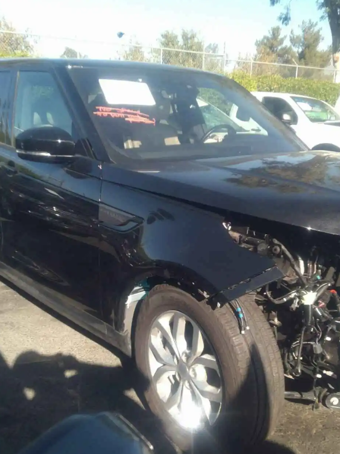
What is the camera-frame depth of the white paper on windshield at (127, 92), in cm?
347.5
